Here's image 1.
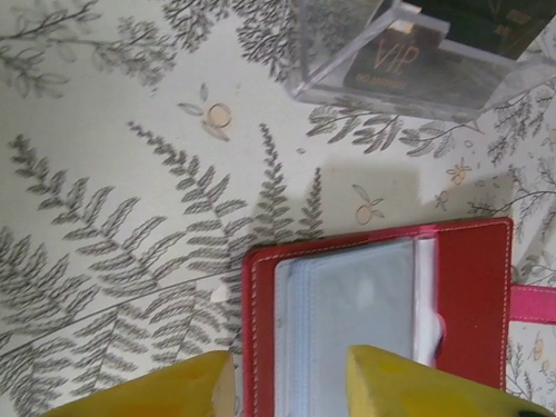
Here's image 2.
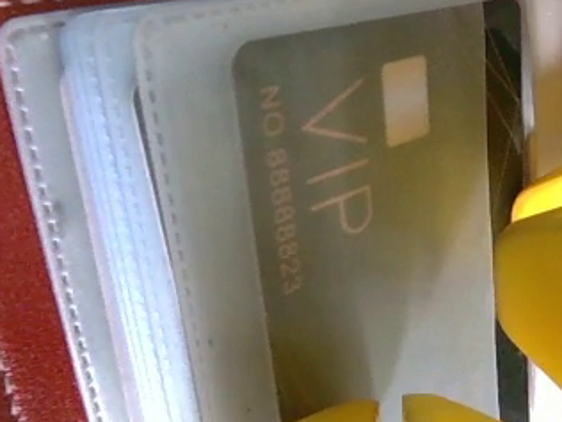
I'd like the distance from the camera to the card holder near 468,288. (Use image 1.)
around 20.9 cm
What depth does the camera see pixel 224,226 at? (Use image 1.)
around 14.2 cm
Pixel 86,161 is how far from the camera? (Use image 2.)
around 7.7 cm
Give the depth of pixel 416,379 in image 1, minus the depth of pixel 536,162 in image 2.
-3.9 cm
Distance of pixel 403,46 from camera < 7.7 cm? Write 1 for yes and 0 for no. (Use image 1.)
0
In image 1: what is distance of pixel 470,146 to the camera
around 21.2 cm
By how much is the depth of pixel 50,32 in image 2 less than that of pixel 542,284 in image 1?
19.3 cm
